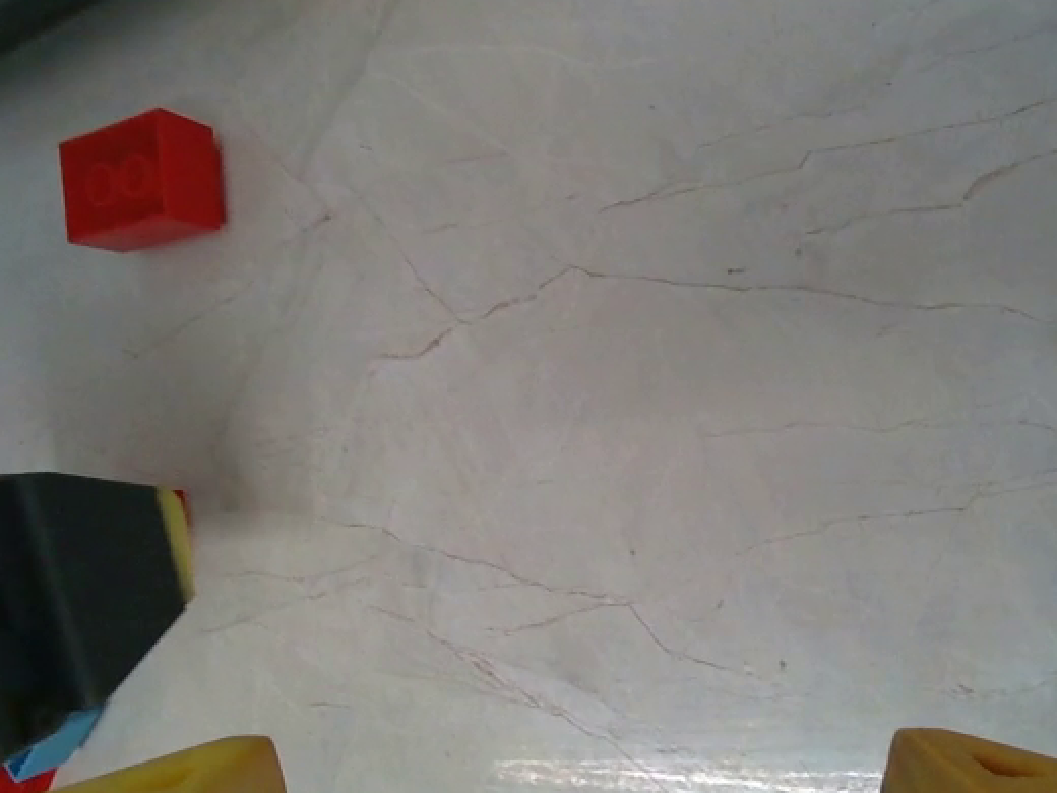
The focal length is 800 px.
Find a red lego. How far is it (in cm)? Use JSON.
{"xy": [141, 177], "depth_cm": 24.2}
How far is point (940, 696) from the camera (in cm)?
17.3
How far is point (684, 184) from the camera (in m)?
0.189
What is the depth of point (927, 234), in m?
0.167
